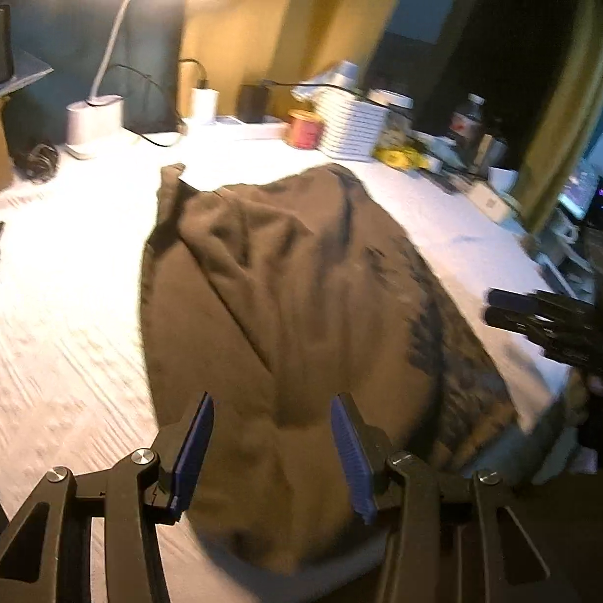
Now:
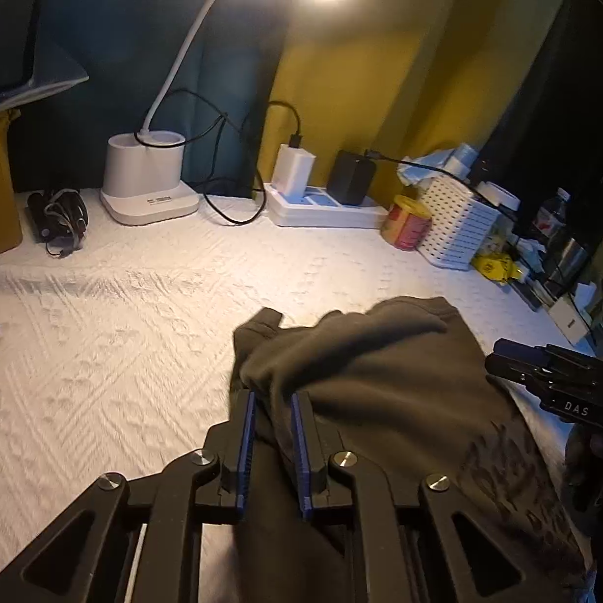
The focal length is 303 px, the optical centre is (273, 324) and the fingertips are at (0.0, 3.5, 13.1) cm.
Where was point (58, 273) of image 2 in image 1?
[42, 190]
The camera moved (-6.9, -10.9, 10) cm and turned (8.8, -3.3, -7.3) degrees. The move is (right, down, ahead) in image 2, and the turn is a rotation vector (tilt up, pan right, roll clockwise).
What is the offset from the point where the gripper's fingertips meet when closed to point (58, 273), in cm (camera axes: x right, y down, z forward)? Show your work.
Same point in image 1: (42, 190)
Lens distortion: too large to triangulate
Estimated depth ≈ 18.5 cm
Right of the camera ≈ -16.3 cm
Down from the camera ≈ -3.9 cm
From the fingertips = (right, down, depth) - fingertips = (-16.3, -3.9, 18.5) - (0.0, 3.5, 13.1) = (-16.3, -7.4, 5.4) cm
Is that point where the fingertips would close? no
